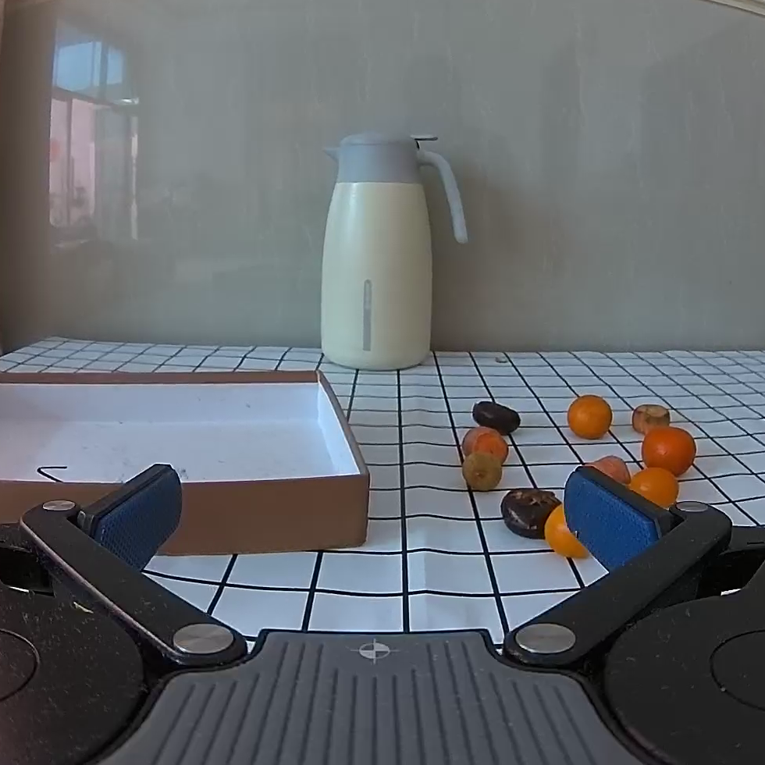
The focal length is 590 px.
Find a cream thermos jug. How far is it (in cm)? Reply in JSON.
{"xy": [377, 240], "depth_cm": 64.5}
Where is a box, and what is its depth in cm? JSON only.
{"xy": [265, 454], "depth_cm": 42.9}
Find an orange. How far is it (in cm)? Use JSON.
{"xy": [668, 447], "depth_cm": 38.5}
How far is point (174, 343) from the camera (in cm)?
79.8
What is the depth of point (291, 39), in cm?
72.0
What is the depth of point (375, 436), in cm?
48.1
